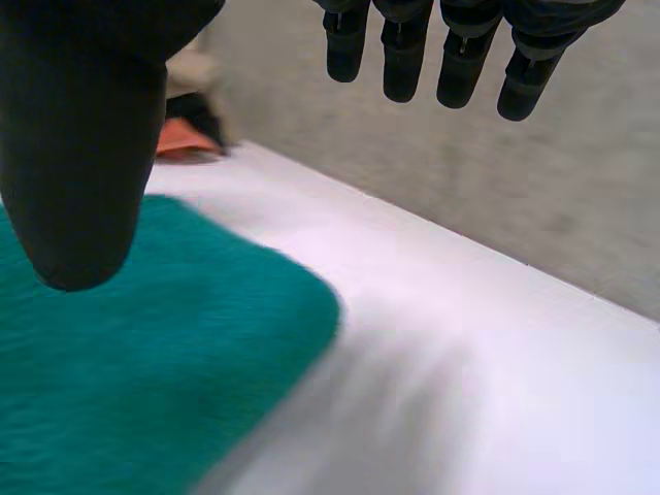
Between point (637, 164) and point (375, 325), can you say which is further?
point (637, 164)

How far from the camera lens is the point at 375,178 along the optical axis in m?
0.702

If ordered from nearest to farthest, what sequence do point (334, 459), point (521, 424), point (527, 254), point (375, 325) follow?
point (334, 459)
point (521, 424)
point (375, 325)
point (527, 254)

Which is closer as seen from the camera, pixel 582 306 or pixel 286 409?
pixel 286 409

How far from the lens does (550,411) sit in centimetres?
26.6

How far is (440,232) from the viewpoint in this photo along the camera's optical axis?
61.2 cm

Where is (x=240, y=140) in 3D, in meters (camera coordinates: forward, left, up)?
(0.834, 0.176, 0.212)

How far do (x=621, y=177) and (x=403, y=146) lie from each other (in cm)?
30.1

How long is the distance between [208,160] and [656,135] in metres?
0.578

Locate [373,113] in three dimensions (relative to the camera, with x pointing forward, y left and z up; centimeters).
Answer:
(68.3, -8.0, 21.9)

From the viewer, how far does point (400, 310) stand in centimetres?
33.7

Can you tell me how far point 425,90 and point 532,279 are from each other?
0.325 m

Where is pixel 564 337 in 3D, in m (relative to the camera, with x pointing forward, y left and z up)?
(0.383, -0.226, -0.089)

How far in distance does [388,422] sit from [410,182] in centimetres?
50.3

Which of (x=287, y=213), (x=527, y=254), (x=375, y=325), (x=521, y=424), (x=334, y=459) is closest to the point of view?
(x=334, y=459)

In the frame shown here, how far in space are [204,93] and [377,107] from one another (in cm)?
27.8

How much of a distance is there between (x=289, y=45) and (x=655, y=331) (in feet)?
2.347

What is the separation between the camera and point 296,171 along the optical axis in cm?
71.3

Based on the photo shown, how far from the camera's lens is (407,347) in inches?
11.42

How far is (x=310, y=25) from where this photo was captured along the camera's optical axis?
720mm

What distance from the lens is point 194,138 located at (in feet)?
1.756

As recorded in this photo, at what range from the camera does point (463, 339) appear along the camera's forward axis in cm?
32.2

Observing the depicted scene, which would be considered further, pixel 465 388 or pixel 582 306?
pixel 582 306
